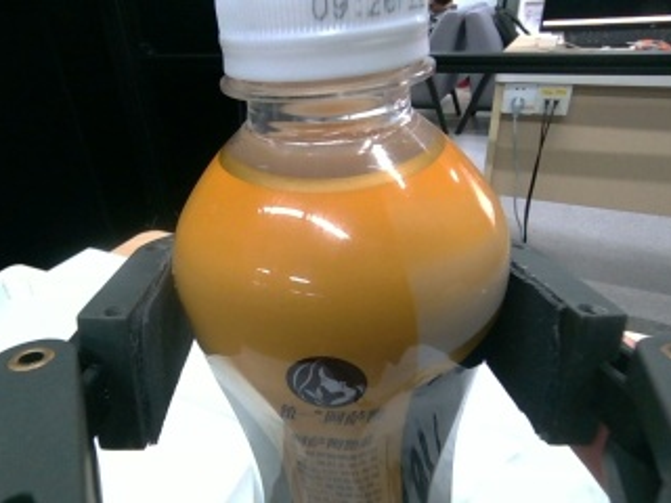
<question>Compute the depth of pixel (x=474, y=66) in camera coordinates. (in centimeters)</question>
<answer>100.2</answer>
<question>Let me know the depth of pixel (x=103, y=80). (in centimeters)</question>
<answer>127.5</answer>
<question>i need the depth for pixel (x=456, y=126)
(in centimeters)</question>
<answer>324.8</answer>
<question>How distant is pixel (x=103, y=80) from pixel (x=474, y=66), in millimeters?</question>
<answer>1015</answer>
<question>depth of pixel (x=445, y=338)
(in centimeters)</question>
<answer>6.9</answer>
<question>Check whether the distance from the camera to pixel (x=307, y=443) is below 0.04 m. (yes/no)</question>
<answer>no</answer>
